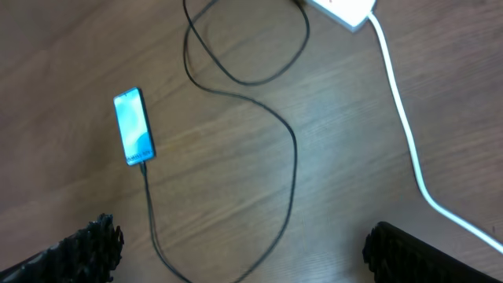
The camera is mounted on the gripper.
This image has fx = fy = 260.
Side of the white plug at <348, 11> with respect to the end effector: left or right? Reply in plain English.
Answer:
Should be right.
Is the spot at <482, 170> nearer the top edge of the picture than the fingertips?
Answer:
Yes.
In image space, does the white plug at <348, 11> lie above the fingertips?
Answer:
Yes.
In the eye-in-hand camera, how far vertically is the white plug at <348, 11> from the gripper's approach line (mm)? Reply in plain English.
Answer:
Nudge it 91 mm up.
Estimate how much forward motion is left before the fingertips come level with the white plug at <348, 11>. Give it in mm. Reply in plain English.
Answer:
374 mm or so.
